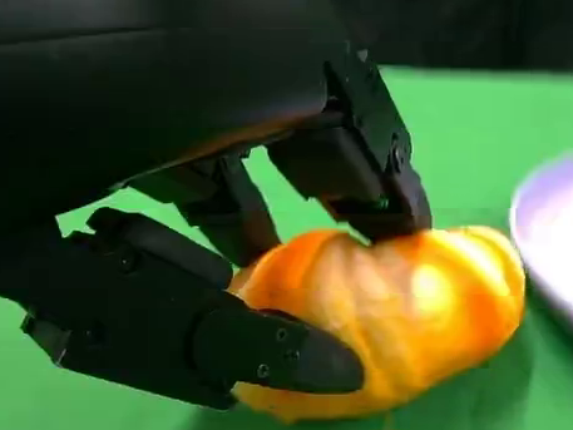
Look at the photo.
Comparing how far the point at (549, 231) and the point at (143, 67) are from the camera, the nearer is the point at (143, 67).
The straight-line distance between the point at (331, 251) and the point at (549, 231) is 139 mm.
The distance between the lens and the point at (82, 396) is 199 mm.
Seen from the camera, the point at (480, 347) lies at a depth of 153 mm.
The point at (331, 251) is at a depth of 155 mm.
